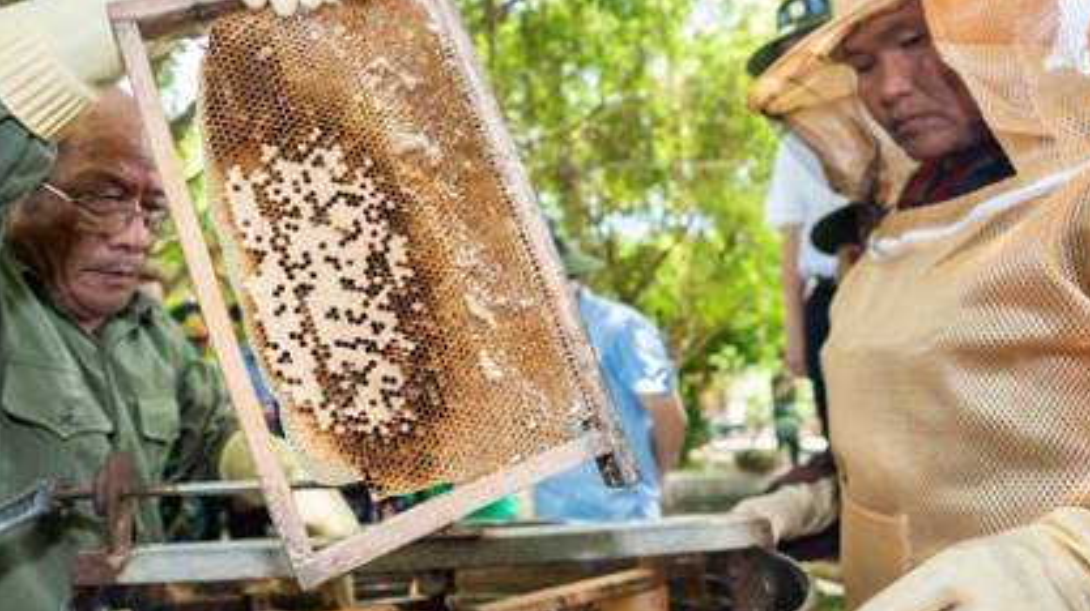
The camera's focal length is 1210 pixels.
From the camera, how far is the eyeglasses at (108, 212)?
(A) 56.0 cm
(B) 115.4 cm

(B)

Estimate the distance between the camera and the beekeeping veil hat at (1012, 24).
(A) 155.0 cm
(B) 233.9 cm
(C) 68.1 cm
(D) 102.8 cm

(D)

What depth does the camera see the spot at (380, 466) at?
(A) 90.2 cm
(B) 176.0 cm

(A)

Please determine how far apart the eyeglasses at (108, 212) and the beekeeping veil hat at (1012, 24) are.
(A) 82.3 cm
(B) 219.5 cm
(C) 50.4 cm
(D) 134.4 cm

(A)

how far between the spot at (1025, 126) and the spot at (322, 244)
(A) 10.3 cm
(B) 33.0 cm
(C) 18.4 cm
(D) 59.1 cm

(D)

